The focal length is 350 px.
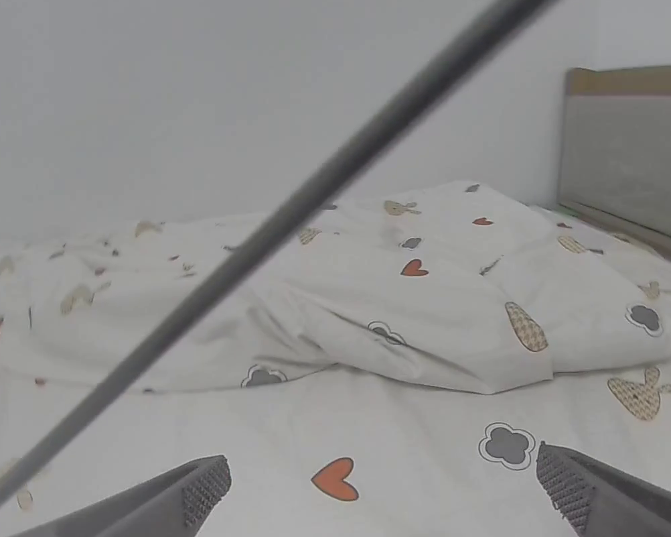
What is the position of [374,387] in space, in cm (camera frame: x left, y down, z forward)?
(-3.7, 11.7, 32.8)

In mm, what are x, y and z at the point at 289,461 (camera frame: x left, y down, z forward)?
(40, 154, 258)

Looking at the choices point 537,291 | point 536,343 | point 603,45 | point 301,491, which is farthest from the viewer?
point 603,45

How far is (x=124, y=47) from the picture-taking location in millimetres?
685

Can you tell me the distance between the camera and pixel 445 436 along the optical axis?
259 millimetres

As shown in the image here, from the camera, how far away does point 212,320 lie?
0.37m

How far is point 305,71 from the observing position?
750 mm

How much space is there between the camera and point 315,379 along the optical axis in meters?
0.35

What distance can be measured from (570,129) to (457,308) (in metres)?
0.85

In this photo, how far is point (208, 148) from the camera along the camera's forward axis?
0.79 metres

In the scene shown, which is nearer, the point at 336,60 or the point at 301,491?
the point at 301,491

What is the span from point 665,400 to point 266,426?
1.253ft

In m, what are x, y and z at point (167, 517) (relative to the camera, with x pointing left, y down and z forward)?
(0.039, 0.053, 0.063)

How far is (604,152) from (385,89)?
1.890 ft

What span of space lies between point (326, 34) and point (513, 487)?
2.901ft

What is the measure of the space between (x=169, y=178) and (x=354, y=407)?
2.434 feet

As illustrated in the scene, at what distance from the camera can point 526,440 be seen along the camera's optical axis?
0.774 feet

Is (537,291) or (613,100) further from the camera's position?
(613,100)

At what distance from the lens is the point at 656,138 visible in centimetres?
52.9

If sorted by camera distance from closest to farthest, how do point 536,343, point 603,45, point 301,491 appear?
1. point 301,491
2. point 536,343
3. point 603,45

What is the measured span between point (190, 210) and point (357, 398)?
2.284 feet

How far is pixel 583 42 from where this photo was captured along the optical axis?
776 millimetres
